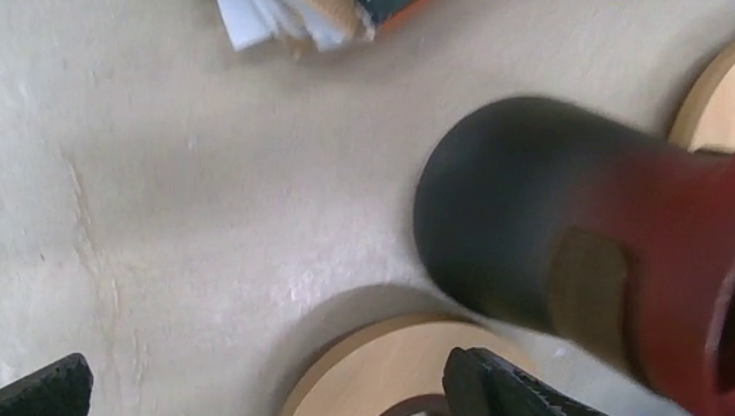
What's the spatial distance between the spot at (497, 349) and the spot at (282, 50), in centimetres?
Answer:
approx 14 centimetres
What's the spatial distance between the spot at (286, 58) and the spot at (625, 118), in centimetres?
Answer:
approx 15 centimetres
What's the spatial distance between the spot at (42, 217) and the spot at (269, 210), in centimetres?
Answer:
approx 8 centimetres
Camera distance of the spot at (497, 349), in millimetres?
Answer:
Depth: 253 millimetres.
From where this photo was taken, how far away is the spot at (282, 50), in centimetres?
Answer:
Close to 22 centimetres.
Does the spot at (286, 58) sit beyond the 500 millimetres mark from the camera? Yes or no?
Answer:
No
